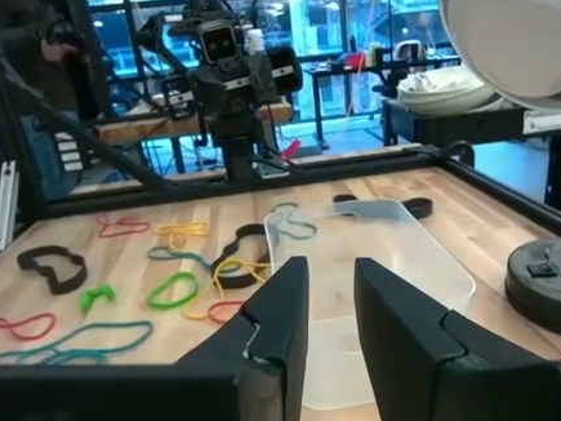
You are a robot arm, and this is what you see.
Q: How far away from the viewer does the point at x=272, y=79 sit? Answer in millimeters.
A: Roughly 556 mm.
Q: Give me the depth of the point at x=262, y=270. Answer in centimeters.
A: Roughly 48.9 cm.
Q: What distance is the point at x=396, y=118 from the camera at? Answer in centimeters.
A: Roughly 148.3 cm.
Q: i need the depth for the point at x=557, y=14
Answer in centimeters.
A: Roughly 21.8 cm.
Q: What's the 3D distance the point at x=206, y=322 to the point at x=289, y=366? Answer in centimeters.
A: Roughly 36.3 cm.
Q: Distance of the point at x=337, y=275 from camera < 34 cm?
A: No.
